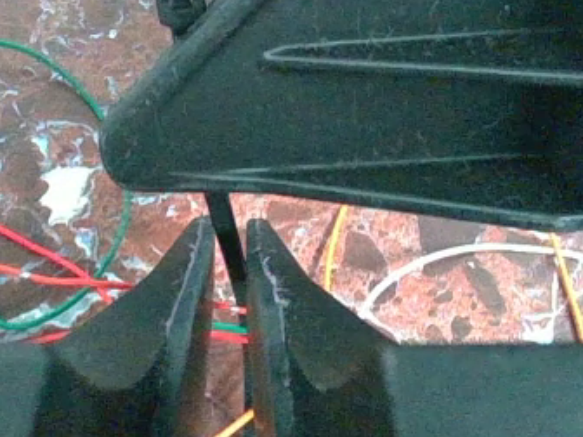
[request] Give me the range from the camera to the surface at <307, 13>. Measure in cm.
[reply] Close to 9.7 cm.
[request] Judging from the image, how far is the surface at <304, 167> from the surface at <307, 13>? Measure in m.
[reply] That's roughly 0.026 m.
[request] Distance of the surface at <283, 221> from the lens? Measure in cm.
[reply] The surface at <283, 221> sits about 22.4 cm away.
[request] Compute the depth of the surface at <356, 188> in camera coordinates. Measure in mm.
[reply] The camera is 108 mm from the surface at <356, 188>.
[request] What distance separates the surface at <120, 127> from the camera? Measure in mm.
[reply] Somewhere near 109 mm.
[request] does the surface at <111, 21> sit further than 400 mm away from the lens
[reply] no
